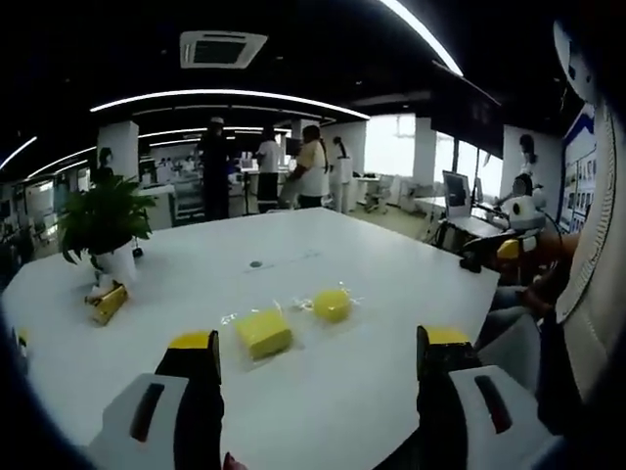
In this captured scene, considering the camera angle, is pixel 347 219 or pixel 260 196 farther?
pixel 260 196

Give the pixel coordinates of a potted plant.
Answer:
(103, 230)

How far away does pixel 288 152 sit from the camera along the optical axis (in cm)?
366.9

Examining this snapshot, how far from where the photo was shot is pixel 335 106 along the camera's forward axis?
4.527 m

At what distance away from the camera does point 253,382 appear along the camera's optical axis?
10.09 inches

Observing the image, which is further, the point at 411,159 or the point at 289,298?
the point at 411,159

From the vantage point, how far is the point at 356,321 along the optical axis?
410 millimetres

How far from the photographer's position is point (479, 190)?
1483 mm

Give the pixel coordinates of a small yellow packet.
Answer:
[109,302]

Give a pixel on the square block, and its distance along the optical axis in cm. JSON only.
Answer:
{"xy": [262, 333], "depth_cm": 31.7}

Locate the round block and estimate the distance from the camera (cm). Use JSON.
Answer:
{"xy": [334, 304], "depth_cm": 41.4}

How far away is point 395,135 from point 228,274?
5762 millimetres

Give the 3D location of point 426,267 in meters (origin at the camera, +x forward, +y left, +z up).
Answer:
(0.645, -0.383, -0.115)

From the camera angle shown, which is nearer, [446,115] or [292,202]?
[446,115]

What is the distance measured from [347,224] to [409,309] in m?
0.684

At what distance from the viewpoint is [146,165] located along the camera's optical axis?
3.948 m

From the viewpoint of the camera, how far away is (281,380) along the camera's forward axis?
0.267 metres

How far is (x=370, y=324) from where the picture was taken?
40.1cm

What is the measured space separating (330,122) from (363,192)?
3.297m

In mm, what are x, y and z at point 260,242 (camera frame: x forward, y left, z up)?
(807, 225, -30)

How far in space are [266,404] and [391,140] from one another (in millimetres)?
6041

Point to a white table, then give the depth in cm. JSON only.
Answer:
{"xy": [323, 373], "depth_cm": 28.5}
